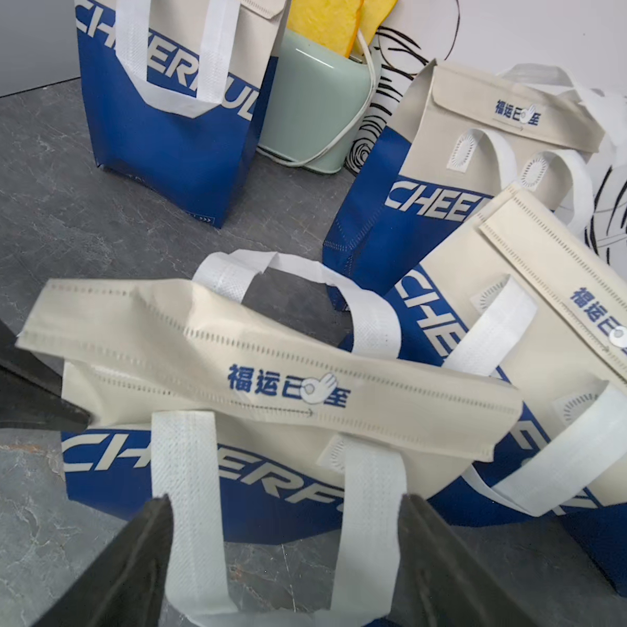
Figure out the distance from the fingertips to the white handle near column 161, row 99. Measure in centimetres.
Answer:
33.3 centimetres.
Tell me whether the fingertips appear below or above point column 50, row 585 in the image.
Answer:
Above.
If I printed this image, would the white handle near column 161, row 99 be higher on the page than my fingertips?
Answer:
Yes.
